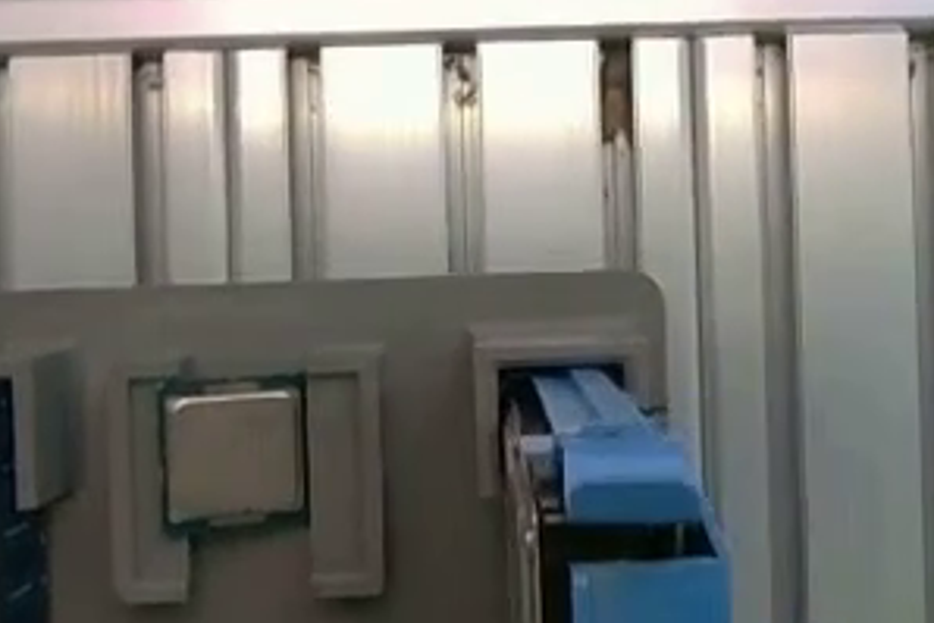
(1) With the wrist camera held in place, toward which side should the small square chip be moved to centre it horizontally in the image?
Solution: right
(2) In the wrist camera image, which vertical direction is the grey holder at (x=427, y=339) from the small square chip? Reply with down or up.
Solution: up
(3) The small square chip is fixed in place; which horizontal direction should the grey holder at (x=427, y=339) be shifted to reach it?
Solution: left
(4) At a 5 centimetres opening, is the small square chip narrow enough for the gripper fingers?
Solution: Yes
